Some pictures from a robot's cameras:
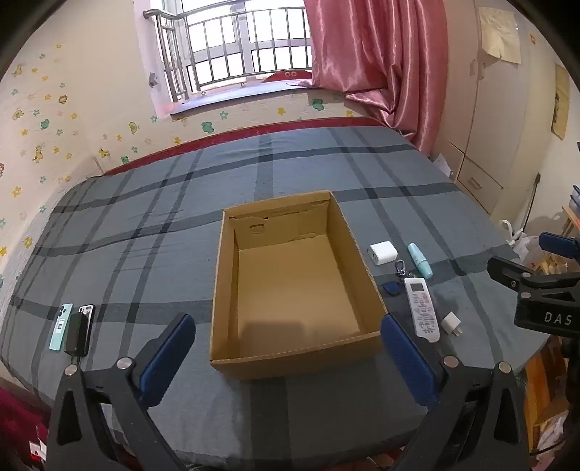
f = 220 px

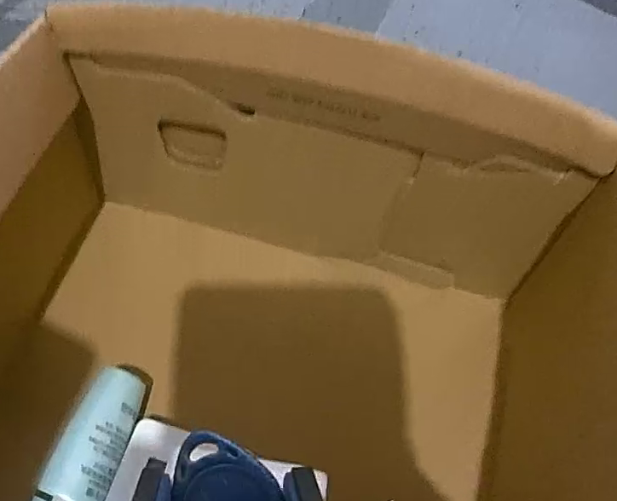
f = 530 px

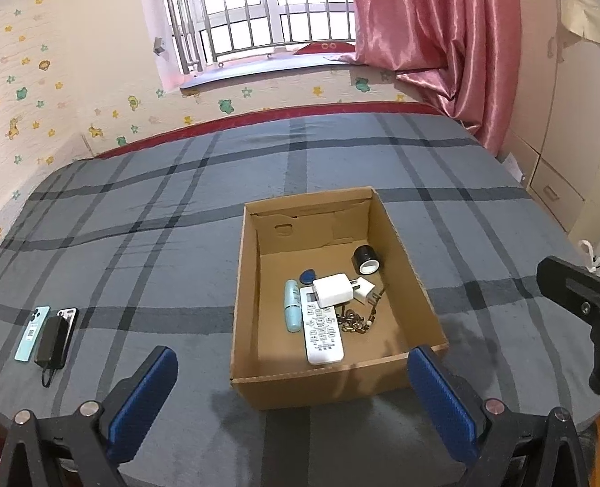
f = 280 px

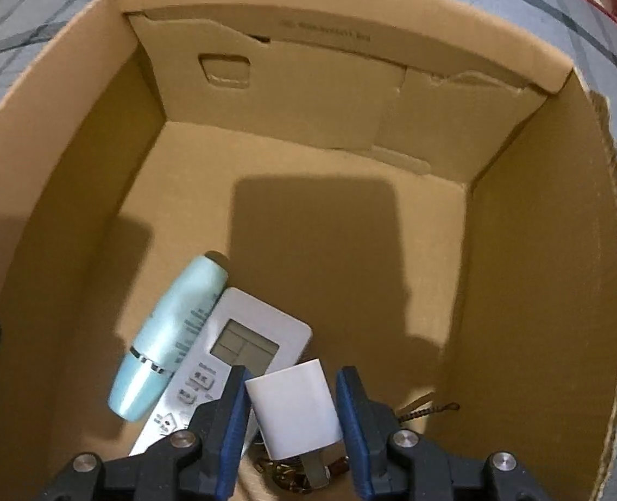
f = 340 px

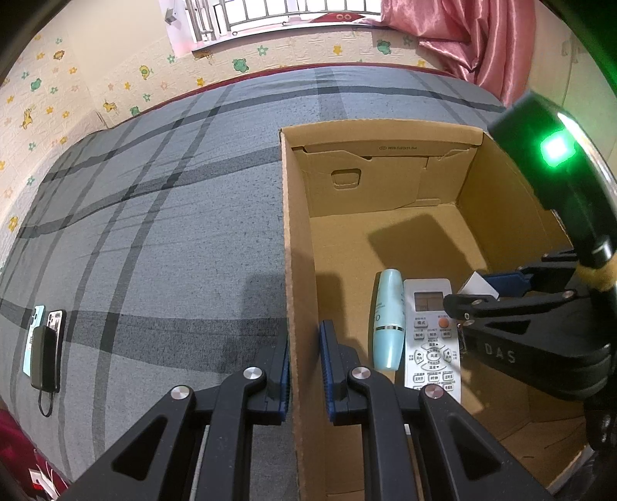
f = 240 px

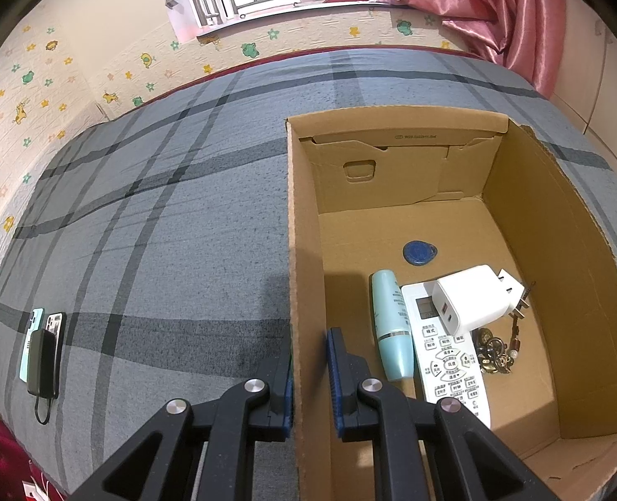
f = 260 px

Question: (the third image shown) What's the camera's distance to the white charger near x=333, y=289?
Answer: Close to 389 mm.

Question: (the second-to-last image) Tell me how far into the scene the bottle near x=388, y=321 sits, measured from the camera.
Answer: About 176 mm.

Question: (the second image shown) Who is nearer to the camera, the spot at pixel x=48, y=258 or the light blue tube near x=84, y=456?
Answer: Looks like the light blue tube near x=84, y=456.

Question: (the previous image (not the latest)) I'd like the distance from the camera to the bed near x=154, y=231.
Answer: Its depth is about 306 mm.

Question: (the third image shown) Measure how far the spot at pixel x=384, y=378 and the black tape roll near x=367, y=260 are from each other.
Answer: Roughly 209 mm in a straight line.

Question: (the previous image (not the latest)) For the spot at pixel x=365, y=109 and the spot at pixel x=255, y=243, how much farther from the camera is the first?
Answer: Estimated 151 mm.

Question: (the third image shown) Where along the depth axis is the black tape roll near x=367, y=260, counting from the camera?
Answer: Its depth is about 440 mm.

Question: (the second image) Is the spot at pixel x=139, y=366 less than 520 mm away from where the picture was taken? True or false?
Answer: True.

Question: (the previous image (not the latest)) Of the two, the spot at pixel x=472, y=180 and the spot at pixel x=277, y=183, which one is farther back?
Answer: The spot at pixel x=277, y=183 is further.

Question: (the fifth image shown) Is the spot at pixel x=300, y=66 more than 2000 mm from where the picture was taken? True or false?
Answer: False.

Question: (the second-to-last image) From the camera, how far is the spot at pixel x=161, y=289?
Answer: Close to 249 mm.

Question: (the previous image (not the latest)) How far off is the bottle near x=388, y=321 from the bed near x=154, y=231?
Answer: I get 336 mm.

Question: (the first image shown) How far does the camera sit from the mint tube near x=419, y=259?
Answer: The depth is 404 mm.

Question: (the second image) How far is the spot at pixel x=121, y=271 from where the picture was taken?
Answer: It's about 232 mm away.

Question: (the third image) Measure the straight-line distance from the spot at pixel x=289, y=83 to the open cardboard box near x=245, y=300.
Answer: Straight line: 1261 mm.

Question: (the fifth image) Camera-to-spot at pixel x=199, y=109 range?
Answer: Looks like 536 mm.

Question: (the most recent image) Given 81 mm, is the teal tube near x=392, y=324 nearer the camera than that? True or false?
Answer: False.

